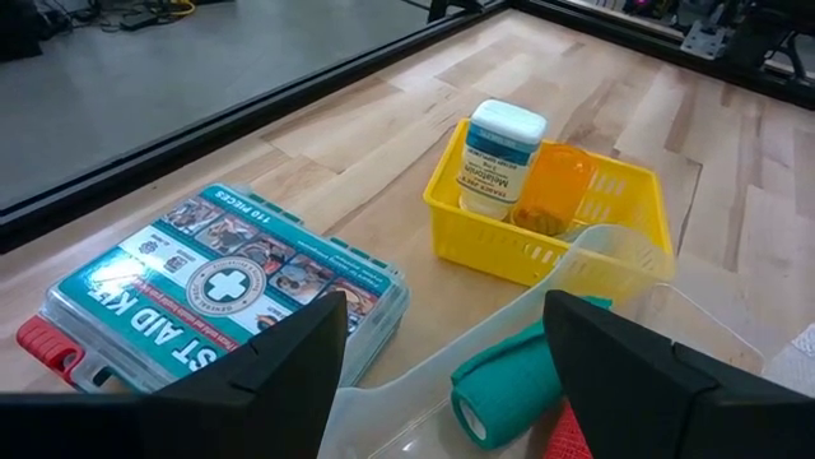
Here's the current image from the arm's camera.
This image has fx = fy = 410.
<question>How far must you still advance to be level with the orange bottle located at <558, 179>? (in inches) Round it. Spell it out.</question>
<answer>eight inches</answer>
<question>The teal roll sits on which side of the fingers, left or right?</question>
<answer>right</answer>
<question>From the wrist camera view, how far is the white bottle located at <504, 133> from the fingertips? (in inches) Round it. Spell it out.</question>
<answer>seven inches</answer>
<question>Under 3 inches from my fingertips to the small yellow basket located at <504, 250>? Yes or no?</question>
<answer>no</answer>
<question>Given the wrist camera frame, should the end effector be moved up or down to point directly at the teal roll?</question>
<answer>down</answer>
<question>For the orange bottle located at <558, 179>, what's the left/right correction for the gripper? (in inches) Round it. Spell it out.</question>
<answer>right four inches</answer>
